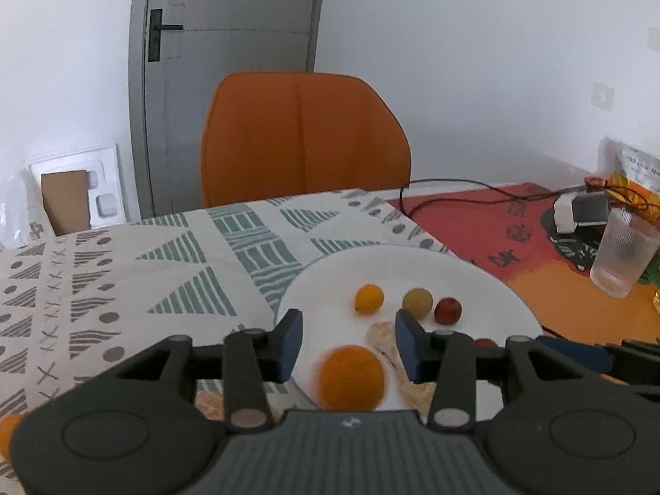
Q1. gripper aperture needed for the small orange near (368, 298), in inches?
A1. 1.0 in.

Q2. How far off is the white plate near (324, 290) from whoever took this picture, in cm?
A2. 27.7 cm.

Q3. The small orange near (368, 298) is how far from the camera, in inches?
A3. 11.1 in.

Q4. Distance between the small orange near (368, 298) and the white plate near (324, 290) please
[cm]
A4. 3.7 cm.

